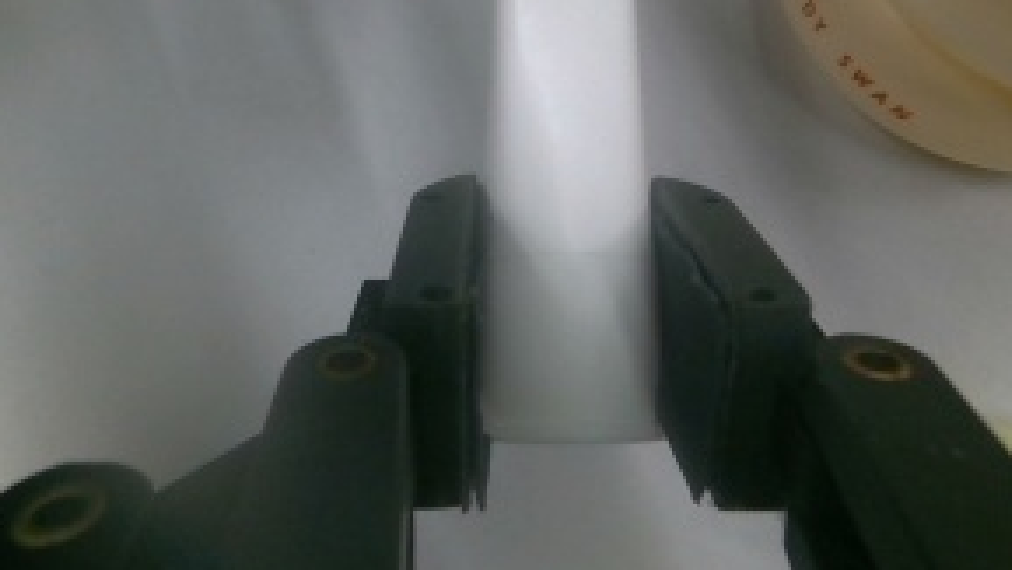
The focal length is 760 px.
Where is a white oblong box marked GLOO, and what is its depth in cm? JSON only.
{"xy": [569, 103], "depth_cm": 8.4}
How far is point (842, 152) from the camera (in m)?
0.17
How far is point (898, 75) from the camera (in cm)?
14.1
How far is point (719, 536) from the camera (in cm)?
14.9
